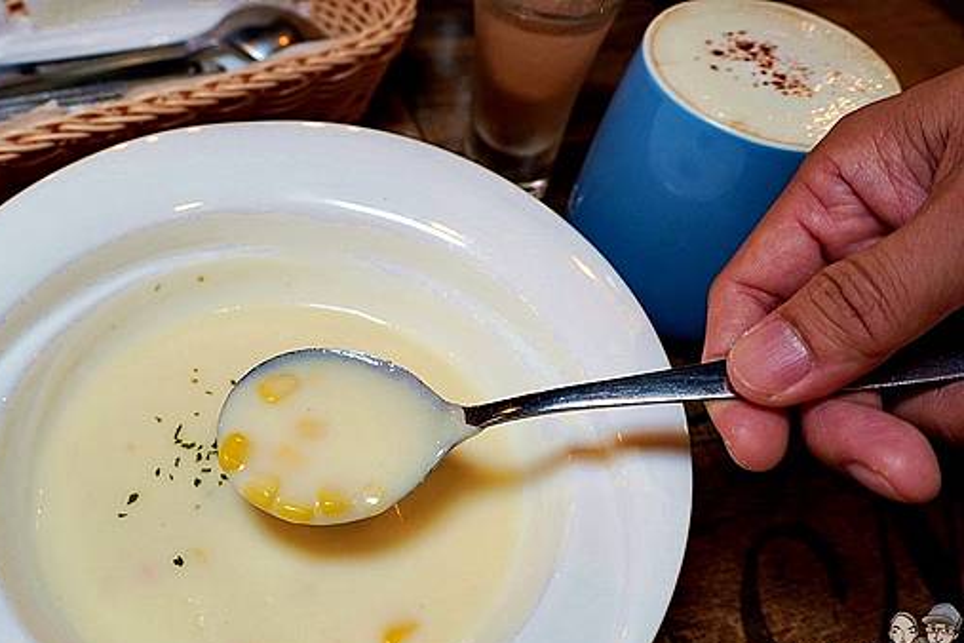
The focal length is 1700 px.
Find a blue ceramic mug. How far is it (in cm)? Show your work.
Pixel: (672, 194)
Endpoints: (656, 19), (687, 335)
Apparent size = √((687 - 656)² + (335 - 19)²) = 318 px
Physical size ≈ 9.4 cm
Depth = focal length × physical size / apparent size = 1700 × 9.4 / 318 = 50.3 cm
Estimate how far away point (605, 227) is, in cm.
52.9
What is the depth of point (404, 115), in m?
0.602
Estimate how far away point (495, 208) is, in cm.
49.8
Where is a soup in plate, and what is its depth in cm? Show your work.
Pixel: (225, 562)
Endpoints: (8, 413), (521, 615)
Apparent size = √((521 - 8)² + (615 - 413)²) = 551 px
Physical size ≈ 14.8 cm
Depth = focal length × physical size / apparent size = 1700 × 14.8 / 551 = 45.7 cm
